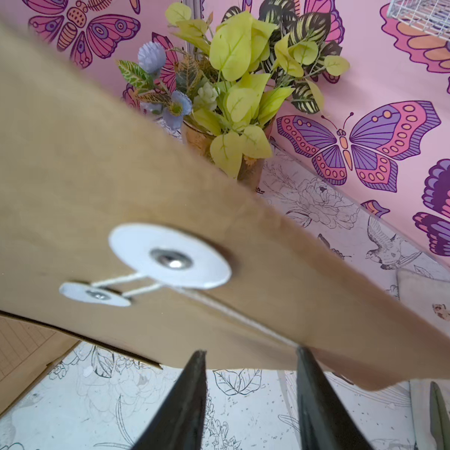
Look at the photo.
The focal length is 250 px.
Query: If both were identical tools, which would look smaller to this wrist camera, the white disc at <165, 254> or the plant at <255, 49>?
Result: the plant
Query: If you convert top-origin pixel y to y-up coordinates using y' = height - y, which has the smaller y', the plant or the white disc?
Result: the white disc
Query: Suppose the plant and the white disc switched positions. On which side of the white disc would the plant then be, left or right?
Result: left
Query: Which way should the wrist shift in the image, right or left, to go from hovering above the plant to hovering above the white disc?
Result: left
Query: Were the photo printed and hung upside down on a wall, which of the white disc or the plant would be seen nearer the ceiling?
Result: the white disc
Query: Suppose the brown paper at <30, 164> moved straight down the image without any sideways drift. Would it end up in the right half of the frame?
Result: no
